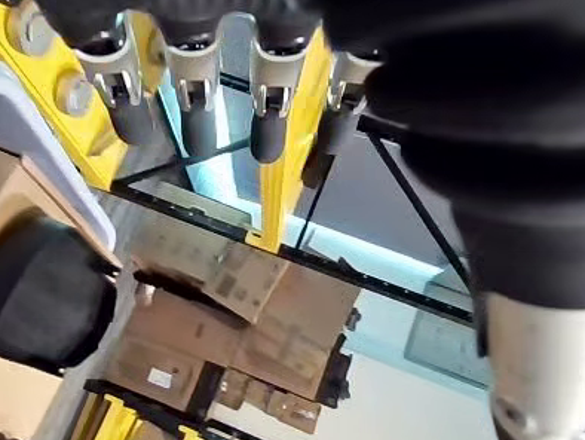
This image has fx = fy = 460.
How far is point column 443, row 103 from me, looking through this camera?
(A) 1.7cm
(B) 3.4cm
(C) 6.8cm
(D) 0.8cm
C
